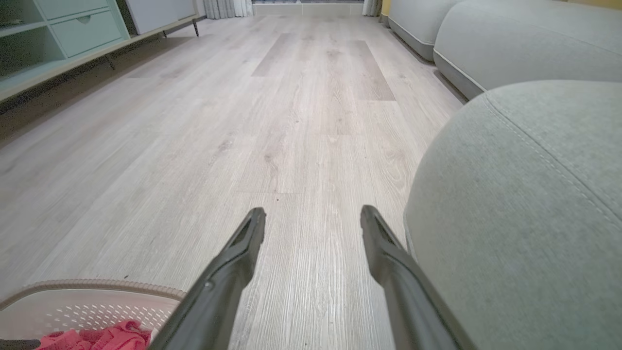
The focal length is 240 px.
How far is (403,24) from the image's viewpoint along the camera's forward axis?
1.833 meters

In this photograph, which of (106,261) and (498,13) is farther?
(498,13)

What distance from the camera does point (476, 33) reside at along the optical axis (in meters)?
0.944

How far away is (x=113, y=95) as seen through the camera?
122.5cm

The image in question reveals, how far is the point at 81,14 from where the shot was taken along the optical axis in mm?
1117

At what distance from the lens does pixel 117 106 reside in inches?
43.95

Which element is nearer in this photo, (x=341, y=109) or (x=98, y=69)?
(x=341, y=109)

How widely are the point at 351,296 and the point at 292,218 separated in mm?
217

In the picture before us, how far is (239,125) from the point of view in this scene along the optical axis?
94.4 cm

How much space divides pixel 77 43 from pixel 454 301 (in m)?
1.718

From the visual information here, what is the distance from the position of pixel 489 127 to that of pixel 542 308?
0.172 m

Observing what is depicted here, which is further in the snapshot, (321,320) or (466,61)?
(466,61)

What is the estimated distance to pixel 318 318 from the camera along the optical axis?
1.356 ft

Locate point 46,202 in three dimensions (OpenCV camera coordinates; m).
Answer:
(-0.728, 0.073, 0.641)

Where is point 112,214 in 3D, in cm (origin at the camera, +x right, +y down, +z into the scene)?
(-49.9, 9.7, 60.4)

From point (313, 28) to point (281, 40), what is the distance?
61.1 cm

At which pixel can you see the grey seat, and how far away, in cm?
[525, 203], 18.4 cm

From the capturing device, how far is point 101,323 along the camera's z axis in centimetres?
33.7
